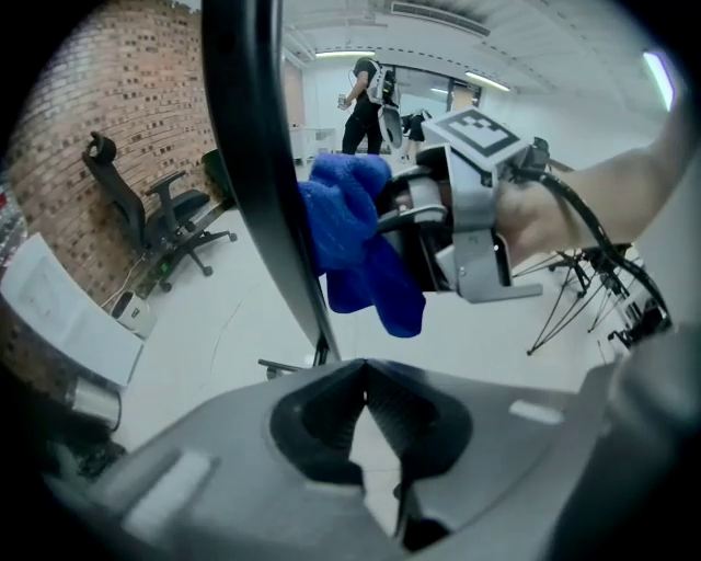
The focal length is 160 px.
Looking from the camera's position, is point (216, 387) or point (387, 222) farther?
point (216, 387)

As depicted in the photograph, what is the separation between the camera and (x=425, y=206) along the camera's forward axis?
0.11 m

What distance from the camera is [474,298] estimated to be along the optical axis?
112 mm

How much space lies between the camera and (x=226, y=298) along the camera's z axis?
2.501 feet

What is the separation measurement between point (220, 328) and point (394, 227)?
89.5cm

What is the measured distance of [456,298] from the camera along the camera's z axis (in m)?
0.80

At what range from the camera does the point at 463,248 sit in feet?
0.36

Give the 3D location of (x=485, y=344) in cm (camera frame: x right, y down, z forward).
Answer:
(59.9, 28.9, 63.0)

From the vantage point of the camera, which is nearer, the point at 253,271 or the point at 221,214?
the point at 253,271

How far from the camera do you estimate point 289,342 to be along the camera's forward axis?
645mm

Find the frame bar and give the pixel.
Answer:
(257, 164)

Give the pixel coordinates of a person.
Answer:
(366, 104)

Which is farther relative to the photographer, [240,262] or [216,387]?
[240,262]

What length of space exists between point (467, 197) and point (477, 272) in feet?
0.18

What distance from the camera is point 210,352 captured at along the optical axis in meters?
0.57

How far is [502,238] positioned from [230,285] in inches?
43.59

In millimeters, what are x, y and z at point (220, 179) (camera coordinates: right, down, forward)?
(-1323, -1009, 1193)

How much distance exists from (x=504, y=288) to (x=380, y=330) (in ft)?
2.00

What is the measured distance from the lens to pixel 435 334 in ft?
2.20

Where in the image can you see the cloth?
(351,237)

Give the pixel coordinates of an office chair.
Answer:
(165, 213)
